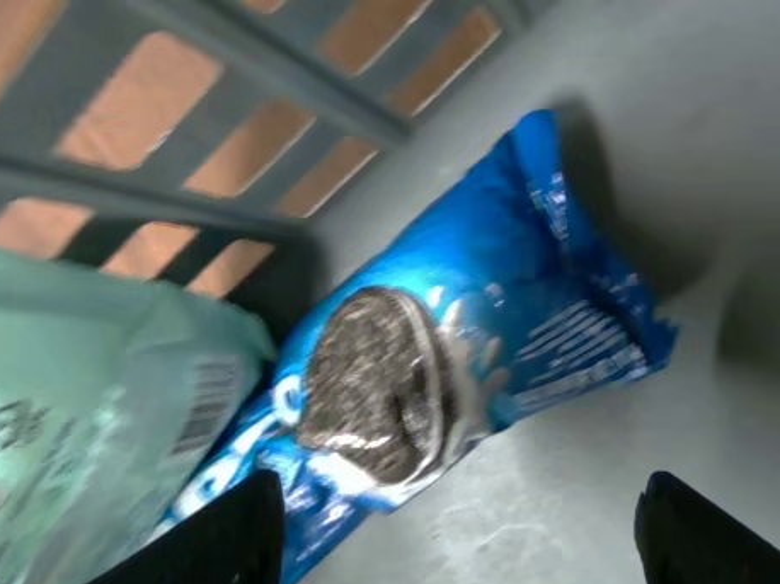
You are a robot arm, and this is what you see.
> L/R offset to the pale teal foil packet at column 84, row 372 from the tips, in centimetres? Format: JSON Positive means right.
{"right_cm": -6.7}
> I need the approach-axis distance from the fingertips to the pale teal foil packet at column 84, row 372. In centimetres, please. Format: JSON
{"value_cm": 1.4}
